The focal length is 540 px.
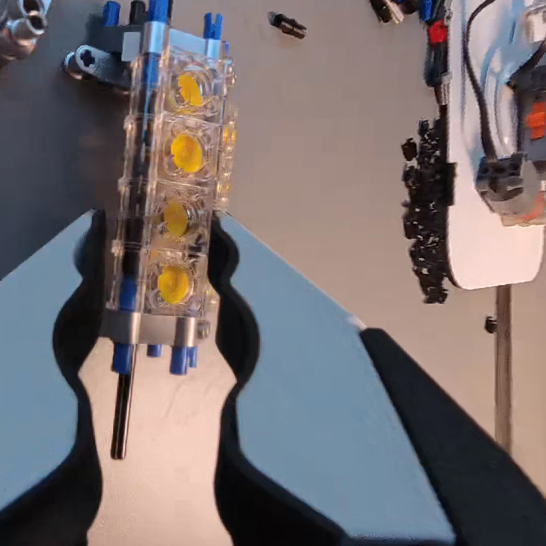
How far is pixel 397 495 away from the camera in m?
0.072

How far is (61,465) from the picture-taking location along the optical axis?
2.59 inches

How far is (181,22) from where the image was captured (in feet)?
0.590

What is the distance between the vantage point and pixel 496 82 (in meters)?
0.369

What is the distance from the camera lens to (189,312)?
5.35 inches

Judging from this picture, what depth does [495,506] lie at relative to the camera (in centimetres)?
7.4

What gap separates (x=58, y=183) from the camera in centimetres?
14.4

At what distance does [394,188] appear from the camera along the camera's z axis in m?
0.294
